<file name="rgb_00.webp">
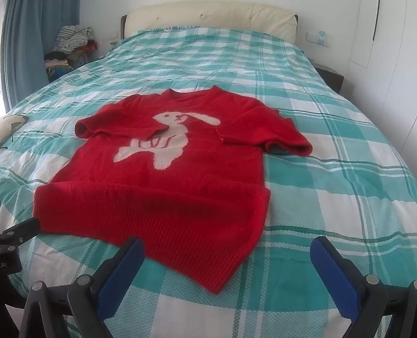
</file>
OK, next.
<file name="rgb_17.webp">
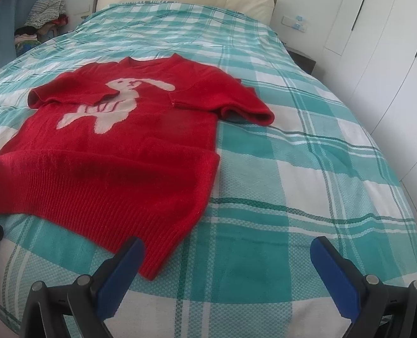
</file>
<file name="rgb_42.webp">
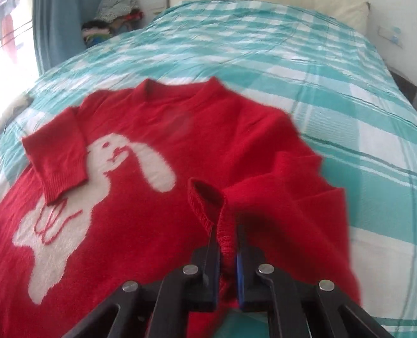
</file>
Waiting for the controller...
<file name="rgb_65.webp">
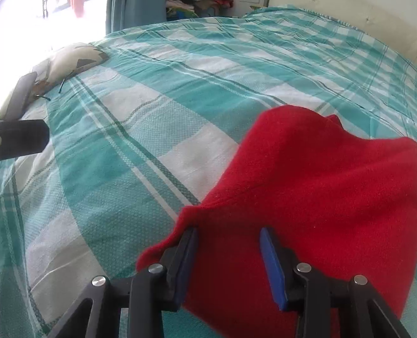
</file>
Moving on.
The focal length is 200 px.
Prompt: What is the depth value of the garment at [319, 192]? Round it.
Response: The camera is 12 cm from the garment at [319, 192].

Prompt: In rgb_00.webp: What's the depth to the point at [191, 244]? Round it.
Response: About 18 cm.

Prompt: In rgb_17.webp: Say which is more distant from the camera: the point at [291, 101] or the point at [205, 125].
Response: I'd go with the point at [291, 101].

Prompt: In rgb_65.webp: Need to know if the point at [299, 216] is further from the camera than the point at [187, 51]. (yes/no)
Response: No

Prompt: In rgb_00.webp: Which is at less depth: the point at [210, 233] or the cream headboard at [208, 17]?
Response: Going with the point at [210, 233].

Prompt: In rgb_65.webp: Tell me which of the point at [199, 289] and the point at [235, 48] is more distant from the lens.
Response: That would be the point at [235, 48].

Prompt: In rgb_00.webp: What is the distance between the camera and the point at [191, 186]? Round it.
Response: Looks like 24 cm.

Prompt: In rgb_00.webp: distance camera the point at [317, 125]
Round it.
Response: Roughly 38 cm from the viewpoint.

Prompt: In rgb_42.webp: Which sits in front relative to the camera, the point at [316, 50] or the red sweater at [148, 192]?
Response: The red sweater at [148, 192] is closest.

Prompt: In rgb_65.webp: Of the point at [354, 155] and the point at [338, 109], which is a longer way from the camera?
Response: Looks like the point at [338, 109].

